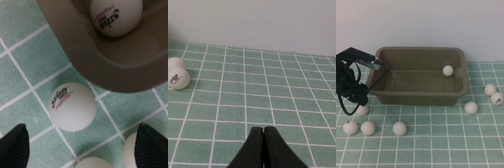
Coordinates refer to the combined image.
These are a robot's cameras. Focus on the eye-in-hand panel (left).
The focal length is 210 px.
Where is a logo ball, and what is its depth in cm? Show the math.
Location: (72, 106)
Edges: (58, 126), (87, 87)
Apparent size = sqrt((87 - 58)**2 + (126 - 87)**2) = 49 px
Real size ~ 3.8 cm
Depth = focal length * real size / apparent size = 210 * 3.8 / 49 = 16.3 cm
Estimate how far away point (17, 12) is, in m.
0.187
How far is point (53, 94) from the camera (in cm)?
17.1
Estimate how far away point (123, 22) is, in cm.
15.2
